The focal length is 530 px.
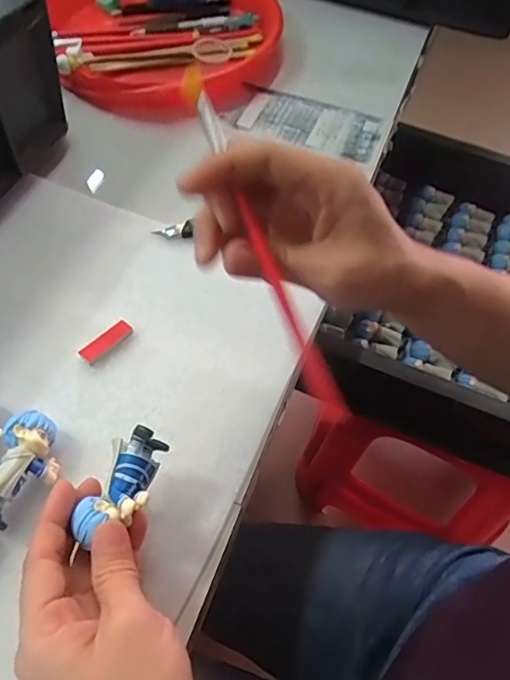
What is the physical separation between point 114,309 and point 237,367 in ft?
0.321

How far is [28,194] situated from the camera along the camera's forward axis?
1.423ft

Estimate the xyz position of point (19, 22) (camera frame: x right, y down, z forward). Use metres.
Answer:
(-0.174, -0.235, 0.393)

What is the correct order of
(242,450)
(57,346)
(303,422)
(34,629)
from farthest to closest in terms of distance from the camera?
(303,422)
(57,346)
(242,450)
(34,629)

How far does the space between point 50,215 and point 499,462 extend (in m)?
0.529

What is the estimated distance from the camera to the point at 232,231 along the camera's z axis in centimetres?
23.9

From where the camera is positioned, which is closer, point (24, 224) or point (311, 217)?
point (311, 217)

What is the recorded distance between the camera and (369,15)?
64.5cm

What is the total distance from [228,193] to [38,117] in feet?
0.976

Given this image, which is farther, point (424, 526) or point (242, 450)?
point (424, 526)

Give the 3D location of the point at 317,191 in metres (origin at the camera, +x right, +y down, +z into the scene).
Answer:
(0.027, -0.065, 0.233)

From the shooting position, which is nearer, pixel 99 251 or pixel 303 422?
pixel 99 251

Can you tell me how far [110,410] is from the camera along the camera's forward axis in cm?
33.0

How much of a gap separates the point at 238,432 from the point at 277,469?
80.3 centimetres

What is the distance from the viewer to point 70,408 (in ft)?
1.080

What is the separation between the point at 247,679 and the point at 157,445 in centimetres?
36.7

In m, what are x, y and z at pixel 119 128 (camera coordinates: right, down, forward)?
(-0.131, -0.204, 0.514)

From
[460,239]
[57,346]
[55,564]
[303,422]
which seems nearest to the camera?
[55,564]

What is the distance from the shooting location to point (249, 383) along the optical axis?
34.0cm

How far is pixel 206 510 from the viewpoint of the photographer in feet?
0.979

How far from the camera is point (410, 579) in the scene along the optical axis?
1.488 feet

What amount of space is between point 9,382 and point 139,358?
0.270ft

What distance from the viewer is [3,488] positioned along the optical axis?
273mm
